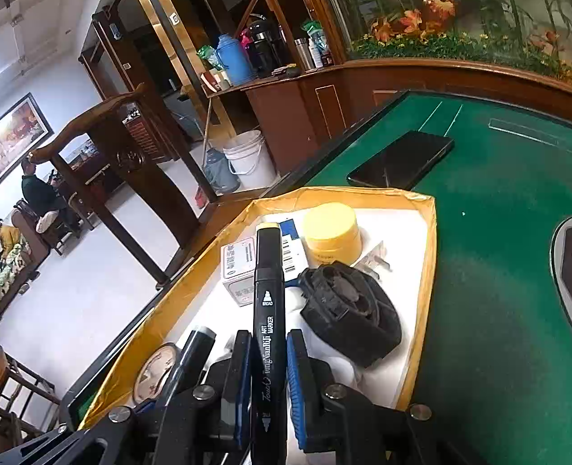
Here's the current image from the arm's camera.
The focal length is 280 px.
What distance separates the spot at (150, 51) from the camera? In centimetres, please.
298.4 centimetres

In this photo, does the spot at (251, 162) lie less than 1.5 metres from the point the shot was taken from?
no

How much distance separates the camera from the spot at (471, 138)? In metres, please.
0.327 metres

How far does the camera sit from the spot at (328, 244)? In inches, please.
7.2 inches

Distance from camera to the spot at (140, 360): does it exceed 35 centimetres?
no

